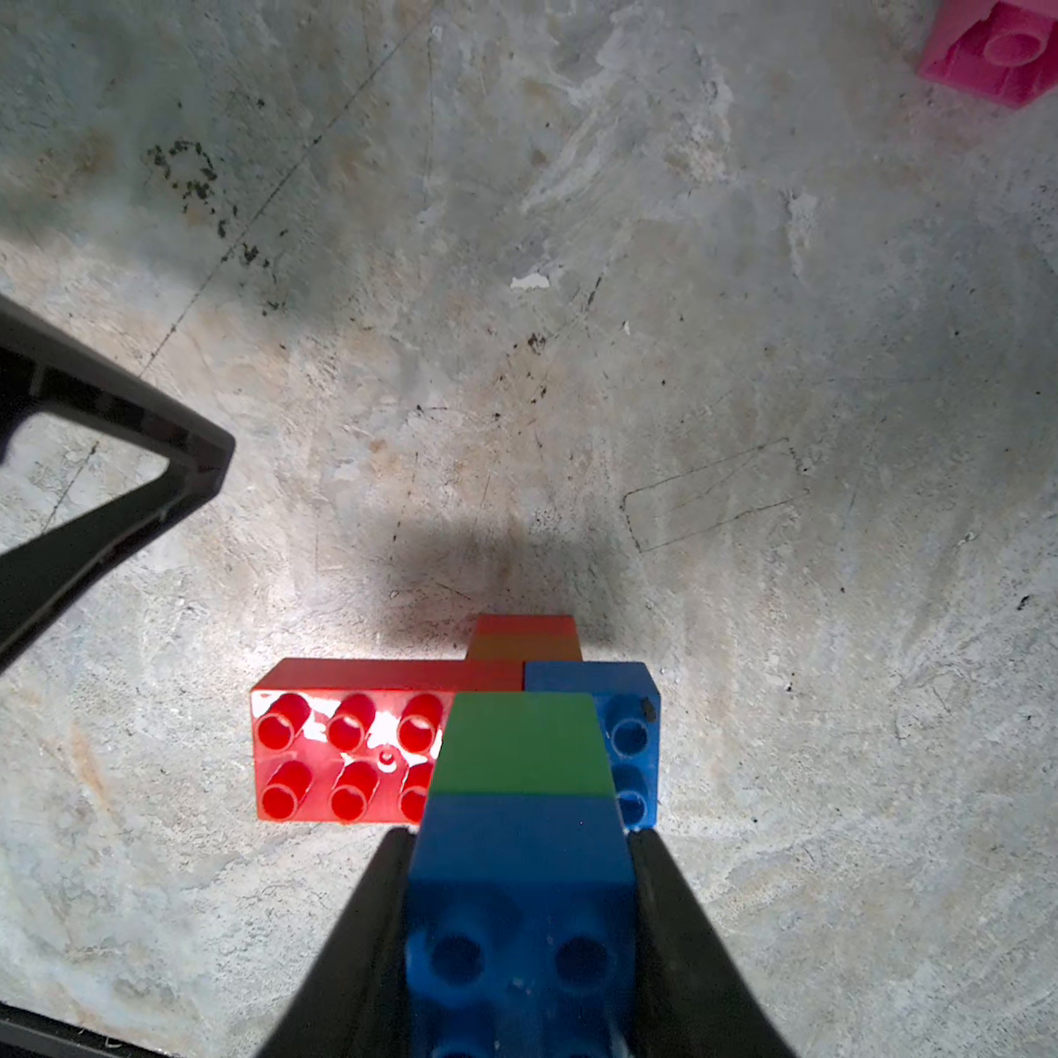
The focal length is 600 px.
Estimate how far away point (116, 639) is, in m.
0.196
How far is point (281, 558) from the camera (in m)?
0.191
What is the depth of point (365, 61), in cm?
17.1
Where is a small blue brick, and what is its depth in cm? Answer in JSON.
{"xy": [519, 894], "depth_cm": 7.2}
